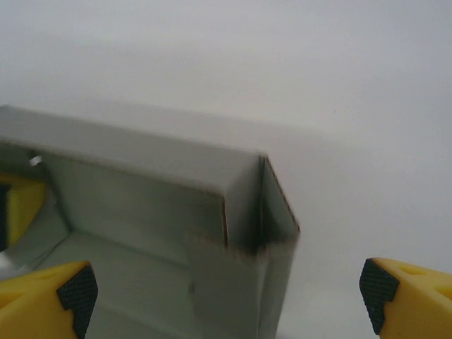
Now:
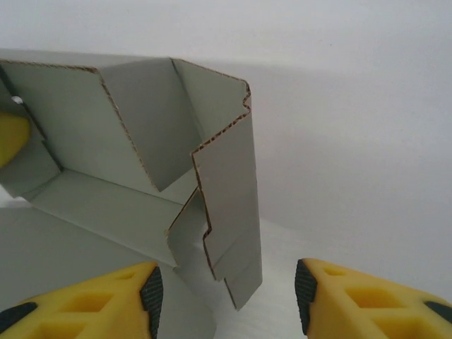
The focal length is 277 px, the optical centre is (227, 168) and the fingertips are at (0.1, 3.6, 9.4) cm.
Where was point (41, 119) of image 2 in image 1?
[58, 181]
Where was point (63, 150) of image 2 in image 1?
[77, 212]
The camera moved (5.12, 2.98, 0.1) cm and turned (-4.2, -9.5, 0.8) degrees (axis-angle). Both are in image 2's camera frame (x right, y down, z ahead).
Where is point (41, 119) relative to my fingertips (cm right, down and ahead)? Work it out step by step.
Same point in image 1: (58, 181)
Lens distortion: small
With the camera's turn undone = (58, 181) rotated by (4.2, 9.5, -0.8) degrees = (116, 162)
Shift in x = 116 - 41 = 75 px
Pixels from centre = 116 - 227 = -111 px
Depth = (focal length · move right - pixels from centre · move ahead) / shift = (277 · 5.12 - (-111) · 0.1) / 75 = (1418.24 - (-11.1)) / 75 = 1429.34 / 75 = 19.1 cm
Right of the camera ≈ -13.0 cm
Down from the camera ≈ -3.5 cm
From the fingertips = (right, down, depth) - fingertips = (-13.0, -3.5, 19.1) - (0.1, 3.6, 9.4) = (-13.1, -7.1, 9.7) cm
If I closed now, would that point be between the fingertips? no
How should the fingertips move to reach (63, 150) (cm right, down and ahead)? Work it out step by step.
Same point in image 1: (77, 212)
Lens distortion: small
With the camera's turn undone = (77, 212) rotated by (4.2, 9.5, -0.8) degrees = (133, 191)
Shift in x = 133 - 63 = 70 px
Pixels from centre = 133 - 227 = -94 px
Depth = (focal length · move right - pixels from centre · move ahead) / shift = (277 · 5.12 - (-94) · 0.1) / 70 = (1418.24 - (-9.4)) / 70 = 1427.64 / 70 = 20.4 cm
Right of the camera = (x - centre x) · depth / focal length = (63 - 227) · 20.4 / 277 = -12.1 cm
Down from the camera = (y - centre y) · depth / focal length = (150 - 168) · 20.4 / 277 = -1.3 cm
From the fingertips = (right, down, depth) - fingertips = (-12.1, -1.3, 20.4) - (0.1, 3.6, 9.4) = (-12.2, -4.9, 11.0) cm
If I closed now, would that point be between the fingertips? no
